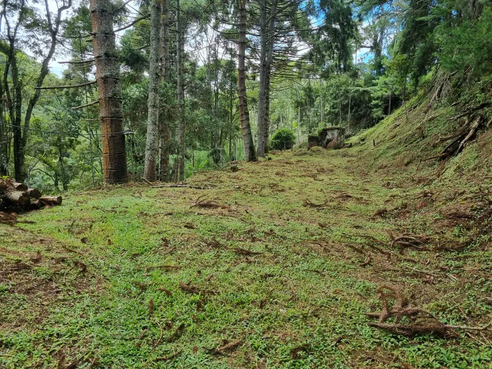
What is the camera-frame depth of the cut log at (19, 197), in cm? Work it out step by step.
Edge pixels: (4, 195), (30, 199)
Actual size across the view ≈ 34.8 cm
Size in the image = √((30 - 4)² + (199 - 195)²) = 26 px
Focal length ≈ 260 px
Depth = focal length · actual size / size in the image = 260 · 34.8 / 26 = 348.0 cm
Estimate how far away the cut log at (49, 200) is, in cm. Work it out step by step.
Edge pixels: (39, 199), (62, 200)
Actual size across the view ≈ 34.2 cm
Size in the image = √((62 - 39)² + (200 - 199)²) = 23 px
Depth = focal length · actual size / size in the image = 260 · 34.2 / 23 = 386.6 cm
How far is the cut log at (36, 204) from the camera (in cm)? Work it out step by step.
Edge pixels: (29, 206), (44, 205)
Actual size across the view ≈ 22.1 cm
Size in the image = √((44 - 29)² + (206 - 205)²) = 15 px
Depth = focal length · actual size / size in the image = 260 · 22.1 / 15 = 383.1 cm
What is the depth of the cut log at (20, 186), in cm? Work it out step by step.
Edge pixels: (12, 184), (28, 188)
Actual size across the view ≈ 22.2 cm
Size in the image = √((28 - 12)² + (188 - 184)²) = 16 px
Depth = focal length · actual size / size in the image = 260 · 22.2 / 16 = 360.8 cm
